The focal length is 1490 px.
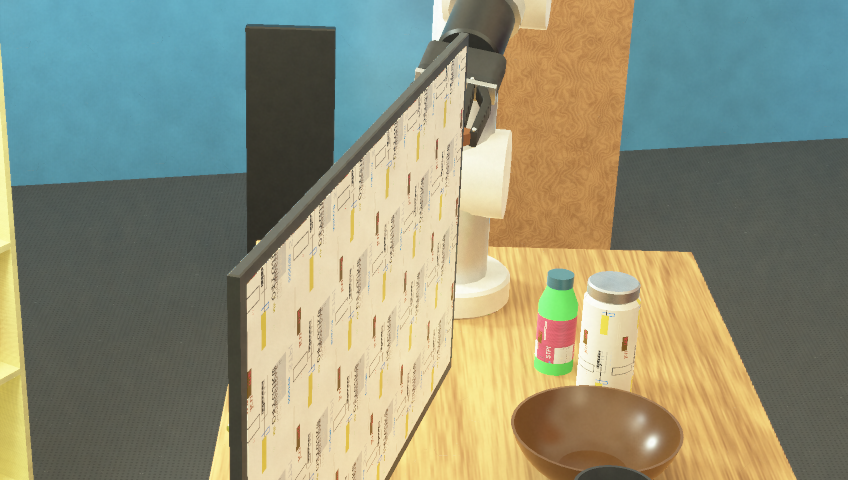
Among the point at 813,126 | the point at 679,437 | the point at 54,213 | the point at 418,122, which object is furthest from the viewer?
the point at 813,126

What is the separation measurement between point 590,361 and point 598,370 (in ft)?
0.04

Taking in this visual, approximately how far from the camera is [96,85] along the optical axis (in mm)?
4550

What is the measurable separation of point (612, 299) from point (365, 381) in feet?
1.54

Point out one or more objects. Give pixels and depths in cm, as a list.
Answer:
- bottle (556, 324): 164.7 cm

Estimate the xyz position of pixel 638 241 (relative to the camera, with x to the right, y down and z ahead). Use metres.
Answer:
(0.635, 0.004, 4.402)

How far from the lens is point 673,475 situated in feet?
4.89

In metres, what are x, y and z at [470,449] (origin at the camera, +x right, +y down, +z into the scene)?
(0.048, 0.214, 1.521)

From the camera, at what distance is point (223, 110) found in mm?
4689

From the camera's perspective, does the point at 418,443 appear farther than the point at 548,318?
No

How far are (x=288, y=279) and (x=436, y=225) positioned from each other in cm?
39.3

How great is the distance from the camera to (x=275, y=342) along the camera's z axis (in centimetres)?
91.4

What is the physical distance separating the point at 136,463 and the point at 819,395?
1622mm

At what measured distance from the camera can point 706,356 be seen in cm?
173.0

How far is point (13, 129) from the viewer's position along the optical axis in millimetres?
4537

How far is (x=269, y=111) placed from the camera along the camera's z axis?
150.60 inches

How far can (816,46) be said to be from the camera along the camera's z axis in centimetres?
516.0

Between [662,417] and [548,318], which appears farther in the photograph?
[548,318]
